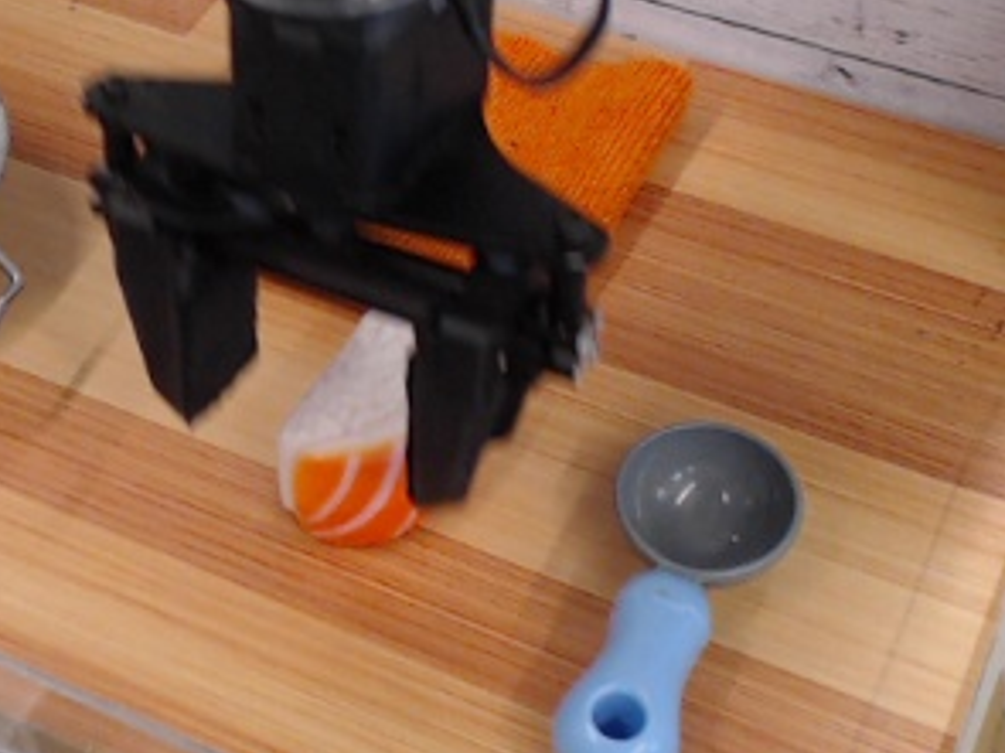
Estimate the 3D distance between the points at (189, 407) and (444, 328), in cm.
7.2
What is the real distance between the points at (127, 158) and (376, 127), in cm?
6.6
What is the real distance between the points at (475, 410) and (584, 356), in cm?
2.1
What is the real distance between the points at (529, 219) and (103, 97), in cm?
8.4
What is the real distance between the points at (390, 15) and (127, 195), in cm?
7.8
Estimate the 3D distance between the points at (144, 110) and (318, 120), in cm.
4.5
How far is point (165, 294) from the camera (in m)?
0.389
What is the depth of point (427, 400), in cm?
36.7
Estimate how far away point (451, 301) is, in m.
0.362
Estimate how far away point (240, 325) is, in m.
0.416
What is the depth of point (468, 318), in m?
0.354
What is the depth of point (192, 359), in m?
0.402
